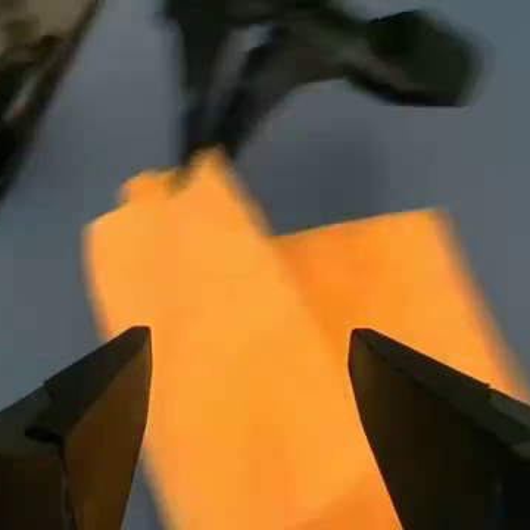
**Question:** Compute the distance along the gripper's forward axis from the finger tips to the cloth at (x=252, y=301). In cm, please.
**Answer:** 9.5

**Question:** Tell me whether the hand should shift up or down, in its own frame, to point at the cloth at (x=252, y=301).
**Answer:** down

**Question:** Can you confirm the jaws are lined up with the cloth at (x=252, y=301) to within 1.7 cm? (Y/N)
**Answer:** N

